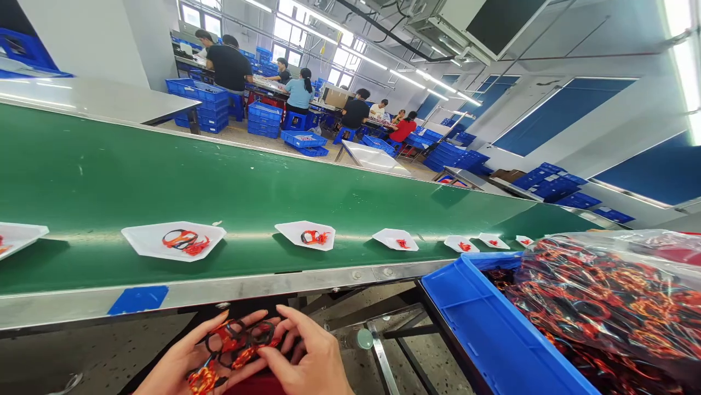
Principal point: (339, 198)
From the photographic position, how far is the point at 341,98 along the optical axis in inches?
105.28

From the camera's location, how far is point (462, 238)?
0.572 m

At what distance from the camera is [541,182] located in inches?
216.61

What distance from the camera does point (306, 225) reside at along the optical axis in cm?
37.0

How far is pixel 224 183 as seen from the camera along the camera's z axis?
43.9cm

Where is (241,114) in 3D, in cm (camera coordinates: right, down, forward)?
(-142.6, -161.2, 248.4)

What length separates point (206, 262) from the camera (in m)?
0.293

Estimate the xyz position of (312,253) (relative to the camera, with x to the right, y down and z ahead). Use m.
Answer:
(-0.054, 0.147, 0.347)

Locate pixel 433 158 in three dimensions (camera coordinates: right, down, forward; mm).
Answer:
(2222, -1253, 4051)

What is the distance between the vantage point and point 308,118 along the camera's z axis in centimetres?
307.3

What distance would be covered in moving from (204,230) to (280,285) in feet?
0.583

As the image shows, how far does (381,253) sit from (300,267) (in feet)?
0.636

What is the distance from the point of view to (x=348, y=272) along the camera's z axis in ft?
1.116

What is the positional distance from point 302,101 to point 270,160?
2353 millimetres

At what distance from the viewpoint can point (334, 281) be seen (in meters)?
0.319
